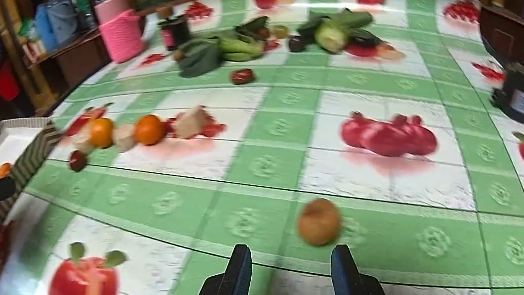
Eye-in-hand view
how wide would u say the brown fruit located at (x=320, y=220) is
a) 0.008 metres
b) 0.014 metres
c) 0.004 metres
d) 0.024 metres
=> d
From where this photo was taken, how far away is the brown fruit located at (x=320, y=220)?
a) 0.153 metres
b) 0.265 metres
=> a
